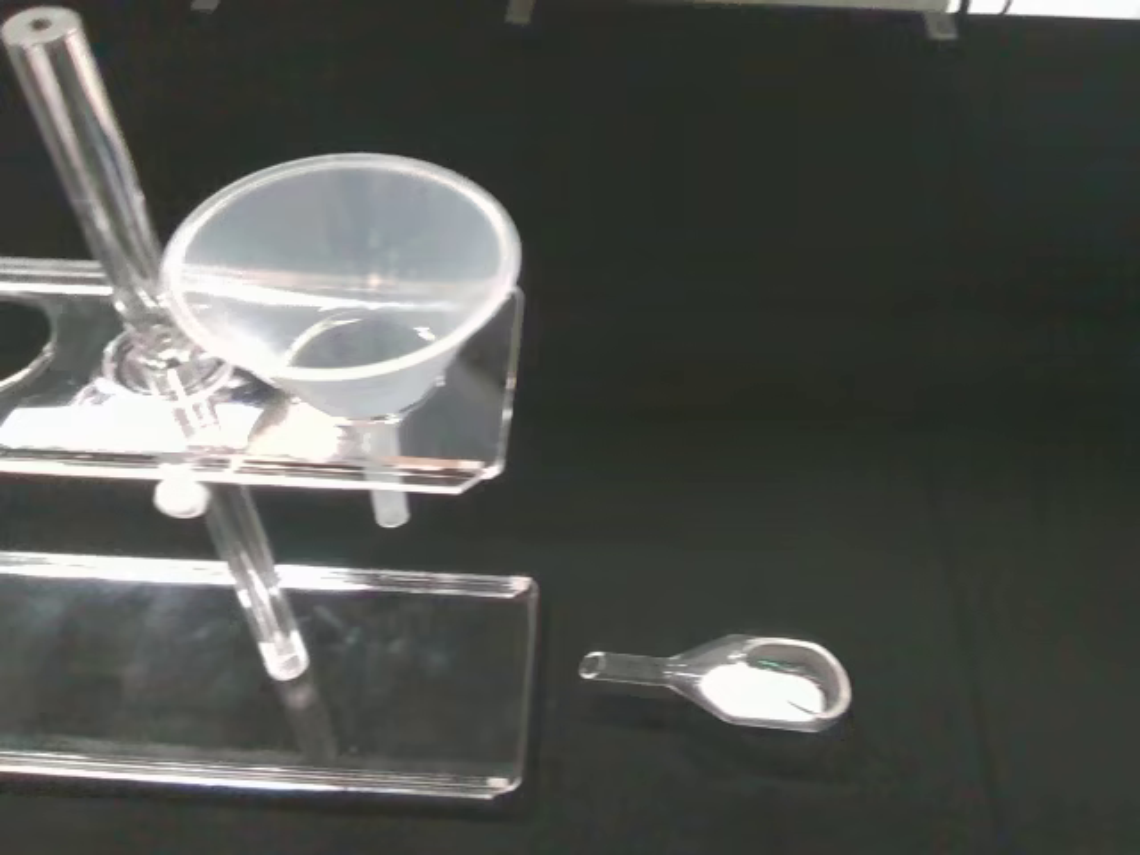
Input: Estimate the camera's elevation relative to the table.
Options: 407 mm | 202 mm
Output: 407 mm
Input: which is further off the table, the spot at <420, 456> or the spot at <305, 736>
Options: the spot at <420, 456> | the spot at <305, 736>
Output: the spot at <420, 456>
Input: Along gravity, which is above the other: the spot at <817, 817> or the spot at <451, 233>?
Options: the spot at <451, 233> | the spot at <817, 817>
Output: the spot at <451, 233>
